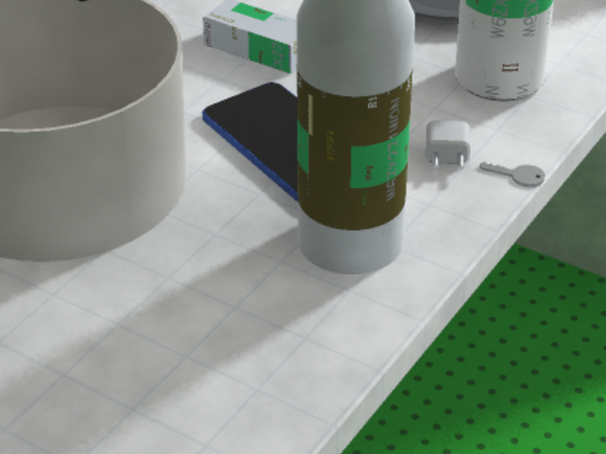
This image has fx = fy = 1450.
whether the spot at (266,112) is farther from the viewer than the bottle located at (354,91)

yes

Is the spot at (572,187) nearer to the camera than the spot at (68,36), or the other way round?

the spot at (68,36)

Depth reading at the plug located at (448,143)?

110.3 centimeters

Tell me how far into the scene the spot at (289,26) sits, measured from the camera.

122.1 centimeters

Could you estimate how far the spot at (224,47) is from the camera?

124.0 centimeters

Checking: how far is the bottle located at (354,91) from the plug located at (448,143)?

20.1 centimeters

